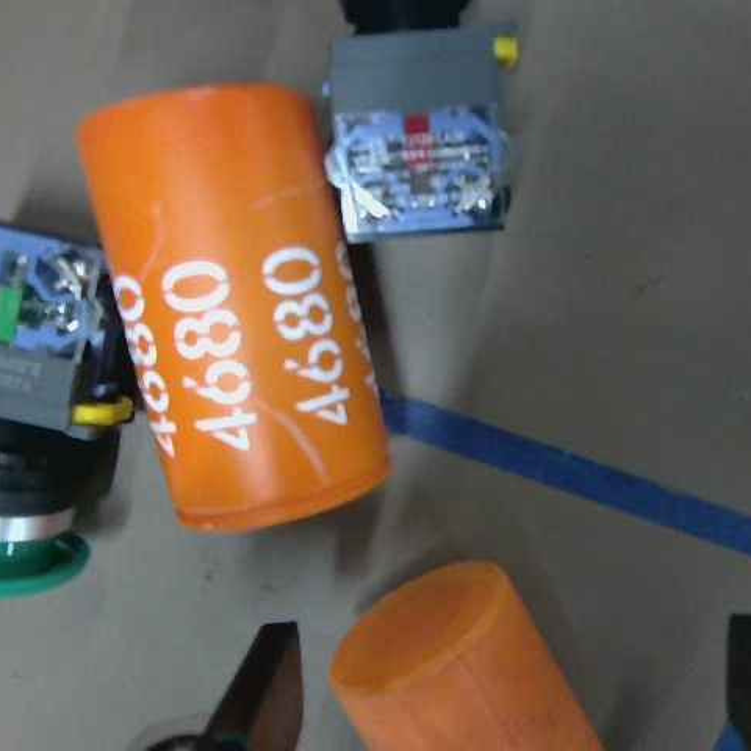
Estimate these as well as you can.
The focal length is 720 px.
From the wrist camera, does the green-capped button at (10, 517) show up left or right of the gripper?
Left.
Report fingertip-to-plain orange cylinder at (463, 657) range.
19 mm.
